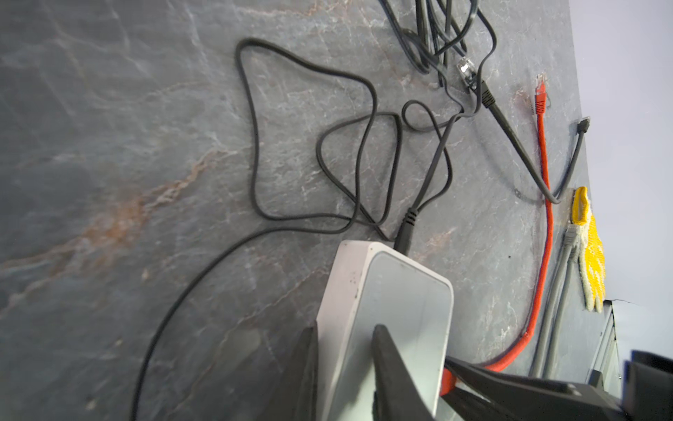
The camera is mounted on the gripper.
The point at <62, 110> is at a depth of sixty-seven millimetres.
From where the picture was taken, the point at <290, 349> is about one hundred one millimetres away.
Depth-wise, of the point at <276, 113> and the point at <402, 114>, the nearer is the point at <276, 113>.
Of the pair the point at <407, 76> and the point at <360, 389>, the one farther out is the point at <407, 76>.
From the viewpoint of this photo, the point at <360, 394> is eighty-eight millimetres away.
